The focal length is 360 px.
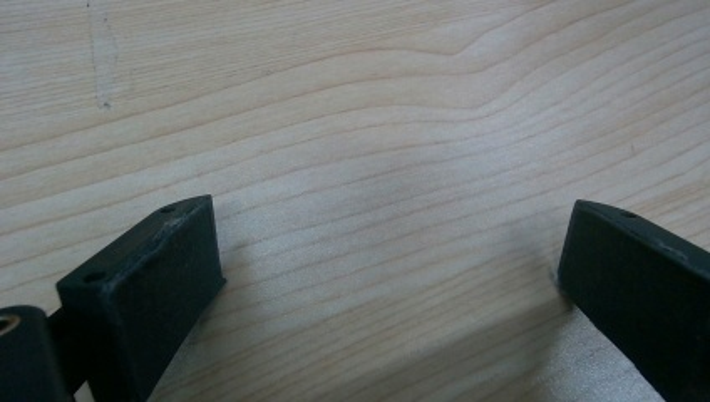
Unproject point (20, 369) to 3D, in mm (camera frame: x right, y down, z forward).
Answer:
(-43, 22, 47)

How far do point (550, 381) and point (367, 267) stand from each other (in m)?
0.053

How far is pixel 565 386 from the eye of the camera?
0.089 meters

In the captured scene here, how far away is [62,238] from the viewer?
0.102 m

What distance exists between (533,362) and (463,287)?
0.024 metres

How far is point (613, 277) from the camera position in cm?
7.3

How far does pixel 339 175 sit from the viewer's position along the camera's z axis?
111 mm

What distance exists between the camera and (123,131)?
11.7cm

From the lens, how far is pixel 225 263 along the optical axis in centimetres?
10.0

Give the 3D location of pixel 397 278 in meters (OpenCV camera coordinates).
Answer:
(0.012, 0.021, 0.098)

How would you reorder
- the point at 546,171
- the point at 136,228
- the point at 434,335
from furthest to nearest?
the point at 546,171
the point at 434,335
the point at 136,228

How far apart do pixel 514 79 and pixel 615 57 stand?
41mm

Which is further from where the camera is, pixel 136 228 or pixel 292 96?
pixel 292 96

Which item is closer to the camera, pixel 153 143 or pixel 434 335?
pixel 434 335

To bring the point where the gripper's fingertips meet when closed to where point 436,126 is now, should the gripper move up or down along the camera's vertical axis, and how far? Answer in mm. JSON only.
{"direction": "up", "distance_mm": 31}

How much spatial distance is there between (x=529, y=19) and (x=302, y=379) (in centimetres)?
14.9

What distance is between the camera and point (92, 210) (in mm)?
106

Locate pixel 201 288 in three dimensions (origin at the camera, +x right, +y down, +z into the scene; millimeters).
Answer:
(-33, 19, 79)

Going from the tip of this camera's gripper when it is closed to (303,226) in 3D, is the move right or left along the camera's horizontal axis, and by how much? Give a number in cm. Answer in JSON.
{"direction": "left", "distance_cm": 2.5}

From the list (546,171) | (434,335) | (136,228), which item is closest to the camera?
(136,228)

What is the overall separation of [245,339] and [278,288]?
0.015 metres

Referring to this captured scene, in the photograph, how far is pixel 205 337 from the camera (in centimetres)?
9.2

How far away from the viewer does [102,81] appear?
0.411ft

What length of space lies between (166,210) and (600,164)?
125mm

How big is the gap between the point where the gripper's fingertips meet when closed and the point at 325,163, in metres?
0.026

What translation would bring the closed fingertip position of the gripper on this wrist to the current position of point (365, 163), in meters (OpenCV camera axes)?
(-0.007, -0.018, 0.000)
